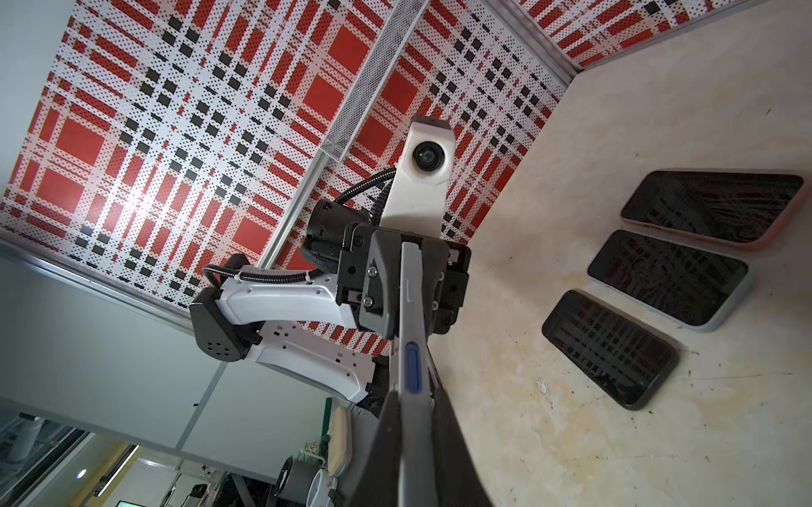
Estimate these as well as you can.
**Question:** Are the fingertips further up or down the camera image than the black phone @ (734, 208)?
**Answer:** In the camera image, the fingertips appear further down.

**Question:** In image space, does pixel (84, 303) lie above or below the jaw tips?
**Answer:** In the shot, pixel (84, 303) is above the jaw tips.

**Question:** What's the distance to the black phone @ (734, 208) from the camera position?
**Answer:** It's about 11.2 inches away.

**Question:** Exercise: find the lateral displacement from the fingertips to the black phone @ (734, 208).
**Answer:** Looks like 12.9 inches to the right.

